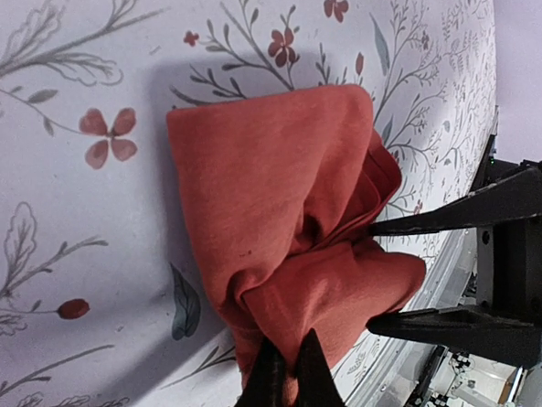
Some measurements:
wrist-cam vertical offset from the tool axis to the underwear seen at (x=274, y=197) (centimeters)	5 up
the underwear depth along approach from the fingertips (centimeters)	1
